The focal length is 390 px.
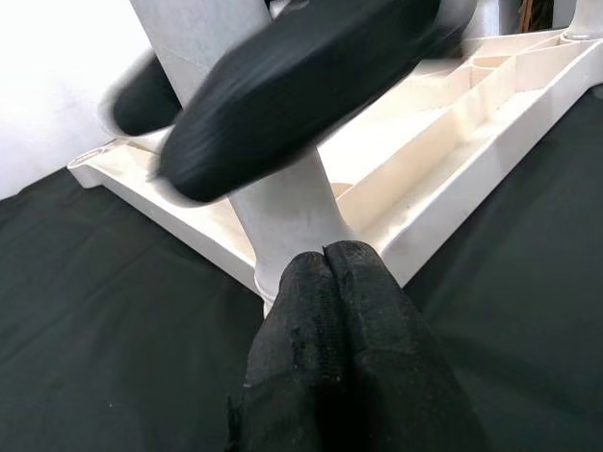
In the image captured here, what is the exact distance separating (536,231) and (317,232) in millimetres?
131

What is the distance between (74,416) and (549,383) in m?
0.22

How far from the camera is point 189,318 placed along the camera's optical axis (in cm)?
22.9

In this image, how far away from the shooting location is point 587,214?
0.20m

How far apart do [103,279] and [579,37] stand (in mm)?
396

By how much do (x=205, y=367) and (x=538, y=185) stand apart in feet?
0.70

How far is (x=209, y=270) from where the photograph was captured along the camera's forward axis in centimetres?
26.0

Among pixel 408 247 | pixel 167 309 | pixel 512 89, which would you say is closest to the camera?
pixel 408 247

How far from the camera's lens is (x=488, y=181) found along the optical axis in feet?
0.74

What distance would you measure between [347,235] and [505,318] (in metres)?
0.08

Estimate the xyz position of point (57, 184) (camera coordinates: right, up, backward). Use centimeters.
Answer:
(-33.3, 5.7, -52.9)

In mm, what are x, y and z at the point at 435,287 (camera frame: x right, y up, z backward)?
(67, -30, -193)

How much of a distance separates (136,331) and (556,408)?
213 mm

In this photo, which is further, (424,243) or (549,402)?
(424,243)

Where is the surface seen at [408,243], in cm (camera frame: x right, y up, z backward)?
(5.3, -0.9, -19.2)

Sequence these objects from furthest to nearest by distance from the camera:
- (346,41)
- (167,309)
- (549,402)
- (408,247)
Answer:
(167,309), (408,247), (549,402), (346,41)

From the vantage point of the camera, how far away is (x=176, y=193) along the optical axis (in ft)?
0.25

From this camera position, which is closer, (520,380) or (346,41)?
(346,41)

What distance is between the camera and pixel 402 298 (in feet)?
0.23

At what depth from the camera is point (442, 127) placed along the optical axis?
0.857 ft

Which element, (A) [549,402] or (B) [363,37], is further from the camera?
(A) [549,402]

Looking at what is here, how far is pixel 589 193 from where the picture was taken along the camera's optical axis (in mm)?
211

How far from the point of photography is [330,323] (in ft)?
0.21
